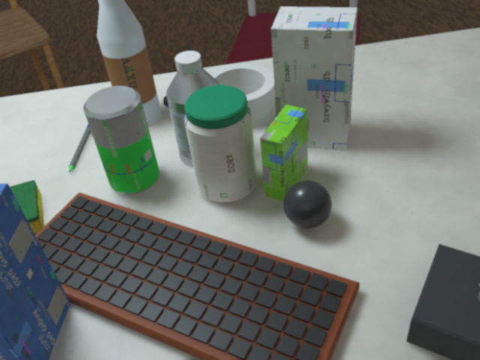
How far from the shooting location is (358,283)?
1.654ft

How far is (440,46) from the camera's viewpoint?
85.8 cm

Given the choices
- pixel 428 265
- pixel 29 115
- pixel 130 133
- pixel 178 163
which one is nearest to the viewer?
pixel 428 265

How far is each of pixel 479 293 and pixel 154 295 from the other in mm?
300

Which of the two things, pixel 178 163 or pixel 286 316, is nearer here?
pixel 286 316

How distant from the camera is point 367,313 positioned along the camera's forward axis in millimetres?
493

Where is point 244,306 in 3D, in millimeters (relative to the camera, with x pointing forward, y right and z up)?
(492, 4, -120)

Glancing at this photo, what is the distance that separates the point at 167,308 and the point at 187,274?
42 mm

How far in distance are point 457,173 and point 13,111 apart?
66.6 centimetres

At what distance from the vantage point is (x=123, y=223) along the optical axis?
593 mm

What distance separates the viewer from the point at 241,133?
56.3 centimetres

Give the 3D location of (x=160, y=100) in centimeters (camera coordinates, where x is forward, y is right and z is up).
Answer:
(81.3, -12.4, 12.5)

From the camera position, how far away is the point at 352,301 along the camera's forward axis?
1.610 ft

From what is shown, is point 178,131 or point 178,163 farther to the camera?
point 178,163

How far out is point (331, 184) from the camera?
631mm

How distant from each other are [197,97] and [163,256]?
17.8cm

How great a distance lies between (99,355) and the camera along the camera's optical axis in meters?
0.487

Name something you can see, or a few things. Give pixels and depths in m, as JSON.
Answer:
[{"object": "box", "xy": [284, 151], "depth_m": 0.570}, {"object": "pen", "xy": [79, 148], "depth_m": 0.722}]
